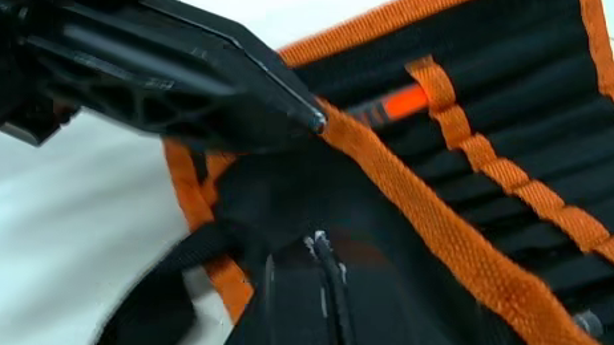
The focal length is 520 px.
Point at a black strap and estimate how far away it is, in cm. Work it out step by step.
Position in the image: (154, 317)
Edges: (143, 278), (194, 318)
Size in the image = √((194 − 143)² + (318 − 278)²) = 65 px
Real size ≈ 1.8 cm
Distance = focal length × real size ÷ size in the image = 520 × 1.8 ÷ 65 = 14.4 cm
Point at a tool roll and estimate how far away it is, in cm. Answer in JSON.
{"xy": [521, 195], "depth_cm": 15.5}
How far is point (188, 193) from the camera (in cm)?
18.1
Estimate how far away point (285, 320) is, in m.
0.066
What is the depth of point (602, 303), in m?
0.123
